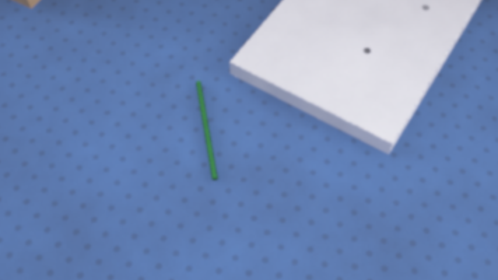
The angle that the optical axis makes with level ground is 57°.
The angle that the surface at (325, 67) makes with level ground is 0°.
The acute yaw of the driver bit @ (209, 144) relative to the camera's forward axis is 10°.
